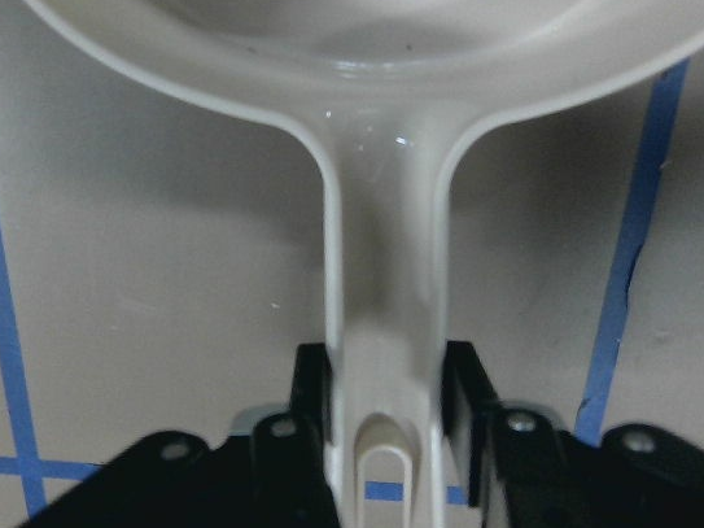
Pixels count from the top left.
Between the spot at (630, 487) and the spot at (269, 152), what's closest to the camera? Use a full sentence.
Between the spot at (630, 487) and the spot at (269, 152), the lens is nearest to the spot at (630, 487).
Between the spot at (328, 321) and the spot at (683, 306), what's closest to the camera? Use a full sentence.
Between the spot at (328, 321) and the spot at (683, 306), the lens is nearest to the spot at (328, 321).
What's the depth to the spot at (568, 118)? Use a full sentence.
The distance between the lens and the spot at (568, 118) is 206 mm.
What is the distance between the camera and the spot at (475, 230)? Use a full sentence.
The picture puts the spot at (475, 230) at a depth of 220 mm.
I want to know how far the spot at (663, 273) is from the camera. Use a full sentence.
The camera depth at the spot at (663, 273) is 225 mm.
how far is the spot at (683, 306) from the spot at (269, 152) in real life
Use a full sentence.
From the spot at (269, 152) to the spot at (683, 306) it is 164 mm.
